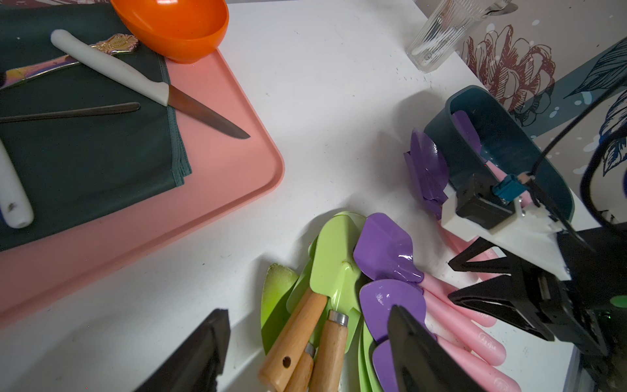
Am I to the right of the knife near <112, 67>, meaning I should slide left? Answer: yes
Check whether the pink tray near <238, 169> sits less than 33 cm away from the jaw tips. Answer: yes
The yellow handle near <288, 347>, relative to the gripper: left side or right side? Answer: My answer: left.
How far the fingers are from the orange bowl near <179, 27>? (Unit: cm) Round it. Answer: I'd put it at 34 cm.
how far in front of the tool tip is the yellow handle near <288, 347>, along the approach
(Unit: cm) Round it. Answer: The yellow handle near <288, 347> is 4 cm ahead.
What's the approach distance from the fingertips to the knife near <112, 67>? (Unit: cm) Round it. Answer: About 19 cm.
